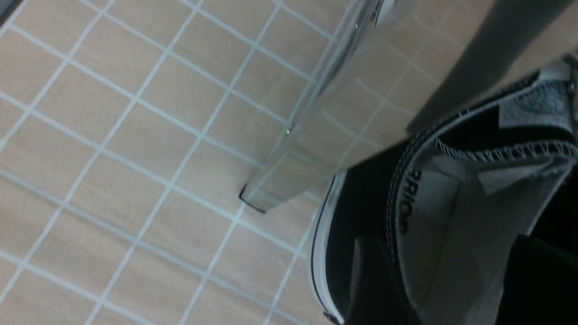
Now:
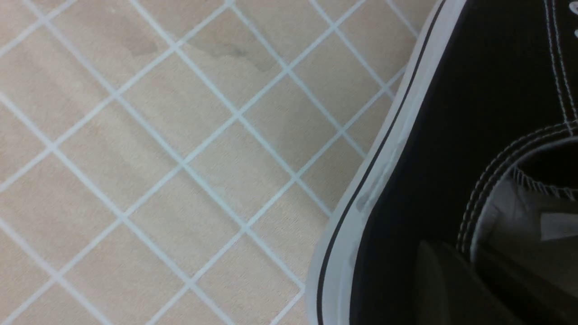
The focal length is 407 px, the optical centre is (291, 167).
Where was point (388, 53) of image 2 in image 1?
out of view
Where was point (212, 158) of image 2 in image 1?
out of view
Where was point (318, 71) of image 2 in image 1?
out of view
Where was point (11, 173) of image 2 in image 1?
out of view
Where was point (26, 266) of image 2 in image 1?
out of view
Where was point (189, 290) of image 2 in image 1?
out of view
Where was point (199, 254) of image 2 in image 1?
out of view
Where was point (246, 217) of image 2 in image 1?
out of view
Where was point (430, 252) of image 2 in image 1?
on the gripper
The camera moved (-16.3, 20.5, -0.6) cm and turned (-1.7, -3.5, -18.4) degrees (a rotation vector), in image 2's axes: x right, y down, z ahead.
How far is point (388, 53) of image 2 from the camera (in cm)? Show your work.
In image 1: out of view, so can't triangulate
Depth ≈ 25.4 cm
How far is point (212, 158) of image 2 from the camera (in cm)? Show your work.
In image 1: out of view, so can't triangulate
Depth ≈ 22.1 cm
